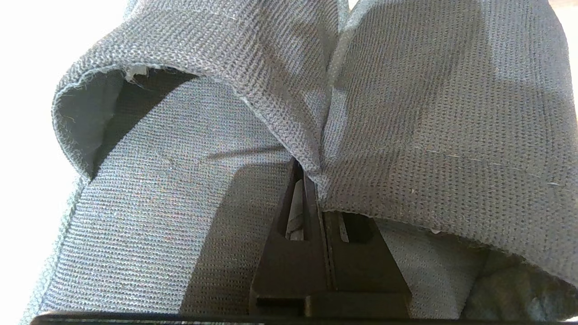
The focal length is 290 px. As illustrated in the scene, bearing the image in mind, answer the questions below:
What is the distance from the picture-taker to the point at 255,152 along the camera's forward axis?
15.3 centimetres

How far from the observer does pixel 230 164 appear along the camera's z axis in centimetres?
15.2

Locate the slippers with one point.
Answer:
[289, 113]
